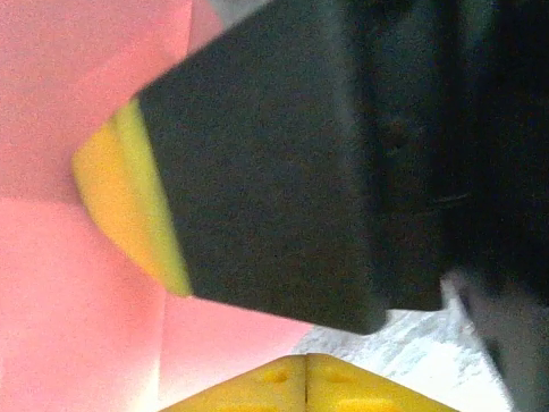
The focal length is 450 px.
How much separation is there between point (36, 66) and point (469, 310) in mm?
100

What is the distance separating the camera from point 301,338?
0.146 metres

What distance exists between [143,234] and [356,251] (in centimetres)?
3.7

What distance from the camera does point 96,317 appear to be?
10.9cm

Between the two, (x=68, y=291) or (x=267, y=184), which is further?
(x=68, y=291)

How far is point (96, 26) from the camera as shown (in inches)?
4.07

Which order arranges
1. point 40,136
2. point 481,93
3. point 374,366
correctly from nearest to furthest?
point 481,93, point 40,136, point 374,366

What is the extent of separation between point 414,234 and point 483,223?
1.1 centimetres

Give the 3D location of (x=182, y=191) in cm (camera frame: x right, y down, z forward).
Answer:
(-1.5, -0.2, 7.2)

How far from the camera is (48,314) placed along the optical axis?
103 mm

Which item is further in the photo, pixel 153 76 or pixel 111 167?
pixel 153 76

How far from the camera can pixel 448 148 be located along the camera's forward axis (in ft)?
0.229

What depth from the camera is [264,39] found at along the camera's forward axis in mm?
62

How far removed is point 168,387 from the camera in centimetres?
12.1

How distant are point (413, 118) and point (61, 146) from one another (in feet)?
0.251

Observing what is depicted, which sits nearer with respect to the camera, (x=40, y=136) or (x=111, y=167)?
(x=111, y=167)

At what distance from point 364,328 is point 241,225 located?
28 millimetres

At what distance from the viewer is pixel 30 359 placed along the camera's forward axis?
0.334 feet

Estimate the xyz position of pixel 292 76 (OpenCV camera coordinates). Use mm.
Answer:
(3, -18, 63)

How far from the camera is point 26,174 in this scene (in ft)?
0.322

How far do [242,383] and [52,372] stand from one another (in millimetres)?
55

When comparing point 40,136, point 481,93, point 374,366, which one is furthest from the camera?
point 374,366

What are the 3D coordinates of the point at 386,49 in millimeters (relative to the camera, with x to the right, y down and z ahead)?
(17, -24, 67)
